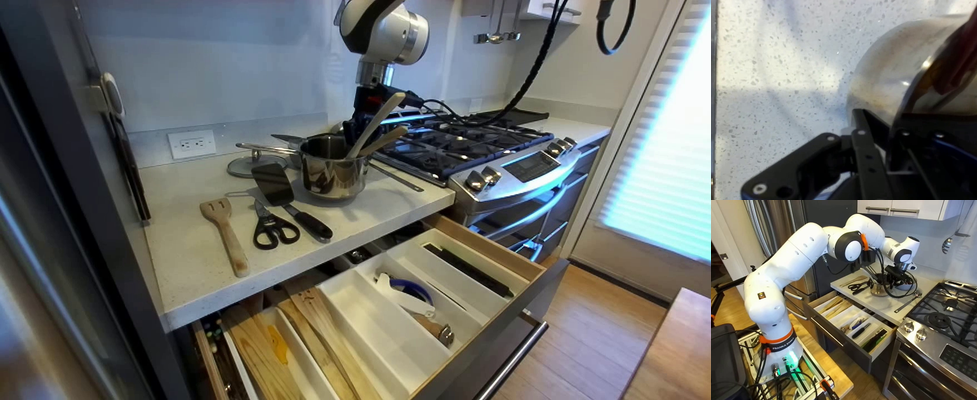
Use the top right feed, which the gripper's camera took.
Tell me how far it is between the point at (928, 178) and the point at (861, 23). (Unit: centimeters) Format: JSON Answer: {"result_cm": 17.5}
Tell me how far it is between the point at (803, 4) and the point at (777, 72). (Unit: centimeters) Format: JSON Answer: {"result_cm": 6.9}
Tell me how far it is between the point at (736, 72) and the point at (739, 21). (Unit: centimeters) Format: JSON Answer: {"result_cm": 4.7}
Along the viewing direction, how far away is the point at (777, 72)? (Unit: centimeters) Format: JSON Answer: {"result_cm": 21.1}
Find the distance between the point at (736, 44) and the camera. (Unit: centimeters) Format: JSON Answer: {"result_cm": 19.1}
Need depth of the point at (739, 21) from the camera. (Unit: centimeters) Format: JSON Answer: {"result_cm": 18.6}
